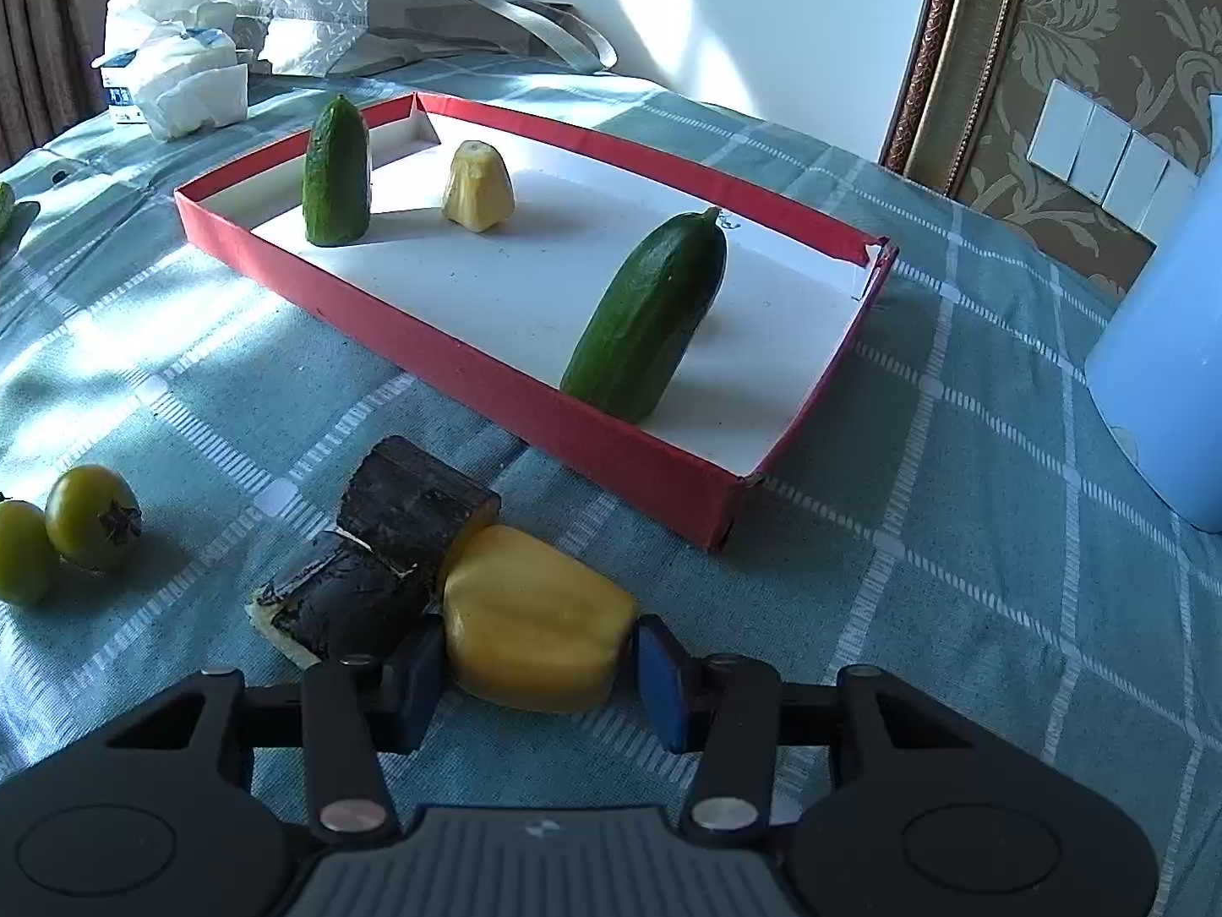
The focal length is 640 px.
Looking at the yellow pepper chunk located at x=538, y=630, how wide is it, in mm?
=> 45 mm
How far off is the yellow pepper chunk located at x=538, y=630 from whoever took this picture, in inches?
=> 5.9 in
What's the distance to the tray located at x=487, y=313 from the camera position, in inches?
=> 10.0 in
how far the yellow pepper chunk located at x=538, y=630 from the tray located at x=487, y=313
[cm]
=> 14.9 cm
